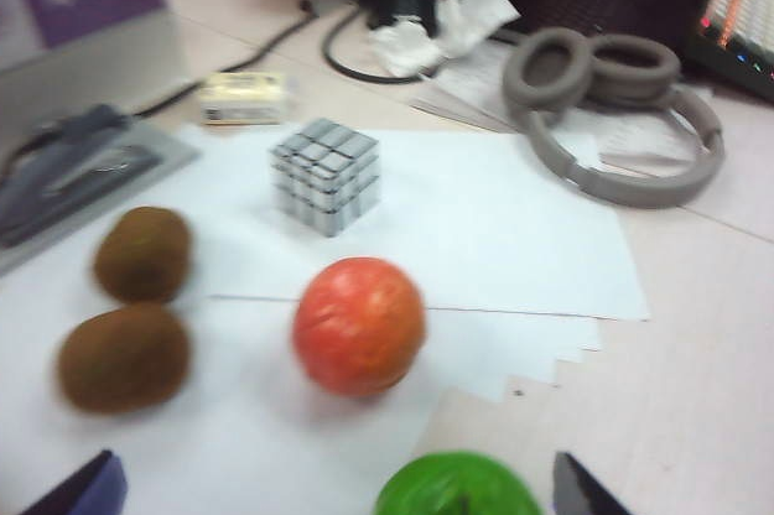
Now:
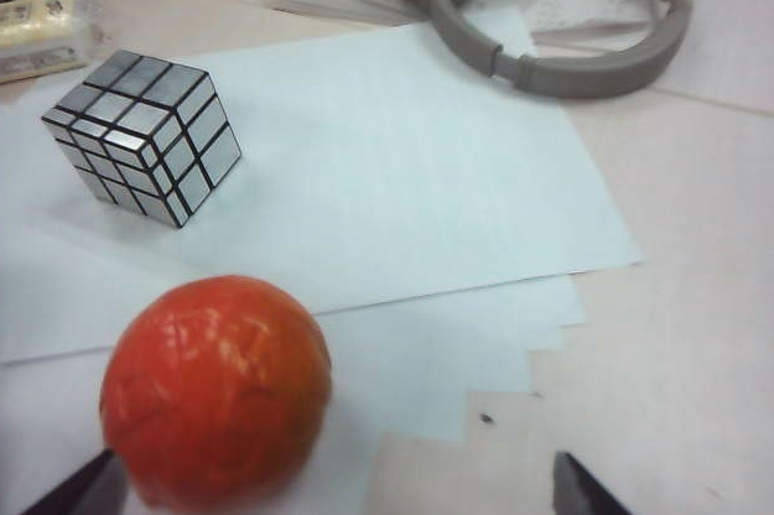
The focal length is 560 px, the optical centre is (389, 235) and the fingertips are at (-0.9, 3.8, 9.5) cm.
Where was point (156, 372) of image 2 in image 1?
[333, 296]
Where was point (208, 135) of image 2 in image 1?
[367, 181]
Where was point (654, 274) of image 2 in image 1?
[658, 329]
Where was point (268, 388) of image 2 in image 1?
[394, 319]
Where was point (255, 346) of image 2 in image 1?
[392, 294]
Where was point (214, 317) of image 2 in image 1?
[370, 275]
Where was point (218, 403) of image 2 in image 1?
[365, 319]
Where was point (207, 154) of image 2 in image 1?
[362, 193]
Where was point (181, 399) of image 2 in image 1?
[345, 313]
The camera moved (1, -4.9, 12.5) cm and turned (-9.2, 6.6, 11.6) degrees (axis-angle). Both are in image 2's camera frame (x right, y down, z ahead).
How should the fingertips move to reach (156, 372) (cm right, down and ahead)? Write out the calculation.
In image 1: (333, 296)
Lens distortion: small
With the camera's turn undone = (333, 296) rotated by (9.2, -6.6, -11.6) degrees = (272, 223)
Shift in y = 223 - 372 = -149 px
Pixels from centre = 223 - 235 = -12 px
Depth = (focal length * move down - pixels from centre * move ahead) / shift = (560 * (-4.9) - (-12) * 12.5) / (-149) = (-2744 - (-150)) / (-149) = -2594 / (-149) = 17.4 cm
Right of the camera = (x - centre x) * depth / focal length = (156 - 389) * 17.4 / 560 = -7.2 cm
Down from the camera = (y - centre y) * depth / focal length = (372 - 235) * 17.4 / 560 = 4.3 cm
Offset = (right, down, depth) - fingertips = (-7.2, 4.3, 17.4) - (-0.9, 3.8, 9.5) = (-6.3, 0.5, 7.9) cm
Would the fingertips close on that exact spot? no
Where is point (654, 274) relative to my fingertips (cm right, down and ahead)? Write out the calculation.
In image 1: (658, 329)
Lens distortion: small
With the camera's turn undone = (658, 329) rotated by (9.2, -6.6, -11.6) degrees = (585, 190)
Shift in y = 190 - 274 = -84 px
Pixels from centre = 190 - 235 = -45 px
Depth = (focal length * move down - pixels from centre * move ahead) / shift = (560 * (-4.9) - (-45) * 12.5) / (-84) = (-2744 - (-562.5)) / (-84) = -2181.5 / (-84) = 26.0 cm
Right of the camera = (x - centre x) * depth / focal length = (654 - 389) * 26.0 / 560 = 12.3 cm
Down from the camera = (y - centre y) * depth / focal length = (274 - 235) * 26.0 / 560 = 1.8 cm
Offset = (right, down, depth) - fingertips = (12.3, 1.8, 26.0) - (-0.9, 3.8, 9.5) = (13.2, -2.0, 16.5) cm
Would the fingertips close on that exact spot? no
